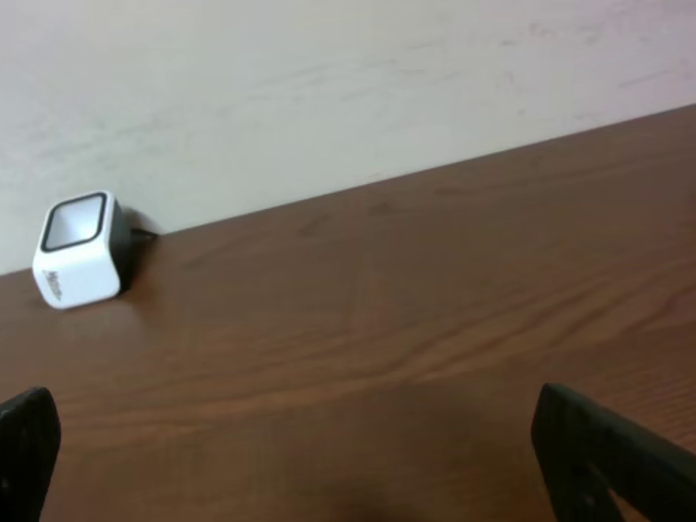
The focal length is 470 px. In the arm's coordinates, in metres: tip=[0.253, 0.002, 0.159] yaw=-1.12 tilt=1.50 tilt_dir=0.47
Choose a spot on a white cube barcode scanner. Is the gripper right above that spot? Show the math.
White cube barcode scanner: pixel (83, 258)
Spot straight below the gripper: below the picture
Gap right in the picture ≈ -0.248 m
Gap up in the picture ≈ 0.351 m
Picture right, in the arm's axes = (cos(yaw), sin(yaw)) = (cos(-1.12), sin(-1.12)) = (0.436, -0.900)
Picture up, in the arm's axes = (-sin(yaw), cos(yaw)) = (0.900, 0.436)
Move = gap right · picture right + gap up · picture up = -0.248 · (0.436, -0.900) + 0.351 · (0.900, 0.436) = (0.208, 0.376) m
Goal = tip + move = (0.253, 0.002) + (0.208, 0.376) = (0.461, 0.378) m
Length of the move = √(0.208² + 0.376²) = 0.430 m
Lined up (within 0.02 m)? 0.430 ≥ 0.02, so no
